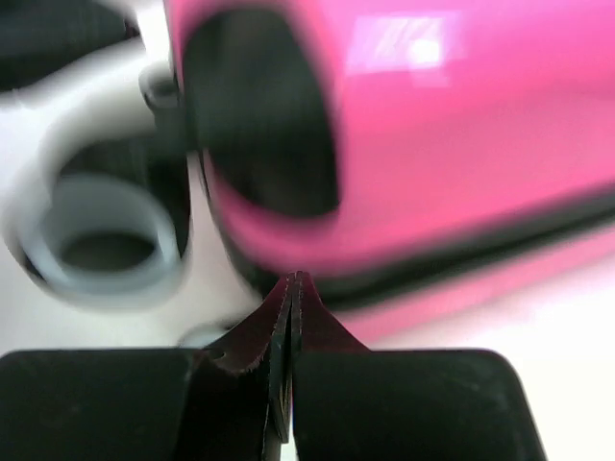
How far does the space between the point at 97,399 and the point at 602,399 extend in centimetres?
32.7

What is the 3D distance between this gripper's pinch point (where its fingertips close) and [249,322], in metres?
0.05

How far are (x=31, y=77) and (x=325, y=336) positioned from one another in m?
0.19

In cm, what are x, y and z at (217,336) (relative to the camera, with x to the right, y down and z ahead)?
(-7.2, 8.1, 29.5)

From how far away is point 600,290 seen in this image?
30.1 cm

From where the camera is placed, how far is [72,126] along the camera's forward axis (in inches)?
18.72

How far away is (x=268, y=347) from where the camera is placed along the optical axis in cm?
7.9

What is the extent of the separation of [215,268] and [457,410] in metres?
0.32

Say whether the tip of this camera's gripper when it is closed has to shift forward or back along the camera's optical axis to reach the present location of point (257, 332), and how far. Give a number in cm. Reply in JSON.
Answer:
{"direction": "back", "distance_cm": 6.1}

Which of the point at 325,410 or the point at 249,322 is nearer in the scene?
the point at 325,410

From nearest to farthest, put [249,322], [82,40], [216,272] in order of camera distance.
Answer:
[249,322], [82,40], [216,272]

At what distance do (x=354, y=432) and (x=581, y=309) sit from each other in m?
0.34

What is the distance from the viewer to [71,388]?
0.03 meters

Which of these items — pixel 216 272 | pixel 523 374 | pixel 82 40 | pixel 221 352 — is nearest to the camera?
pixel 221 352

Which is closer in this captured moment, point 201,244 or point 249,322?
point 249,322

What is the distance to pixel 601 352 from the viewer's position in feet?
0.90

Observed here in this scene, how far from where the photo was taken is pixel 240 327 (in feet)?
0.30

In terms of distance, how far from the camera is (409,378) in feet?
0.10

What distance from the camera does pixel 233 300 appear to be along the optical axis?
1.032 feet

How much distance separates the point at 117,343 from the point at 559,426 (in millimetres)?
322

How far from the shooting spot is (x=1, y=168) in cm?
43.5

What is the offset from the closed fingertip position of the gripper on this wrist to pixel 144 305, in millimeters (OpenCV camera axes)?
(-132, 41, 166)

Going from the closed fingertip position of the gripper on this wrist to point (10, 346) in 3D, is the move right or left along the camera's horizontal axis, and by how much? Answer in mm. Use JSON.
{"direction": "left", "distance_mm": 235}

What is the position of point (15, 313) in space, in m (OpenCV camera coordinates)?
(-0.249, 0.068, 0.319)

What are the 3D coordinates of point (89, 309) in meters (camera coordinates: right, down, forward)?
(-0.184, 0.064, 0.316)

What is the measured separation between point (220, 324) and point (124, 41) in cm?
20.6
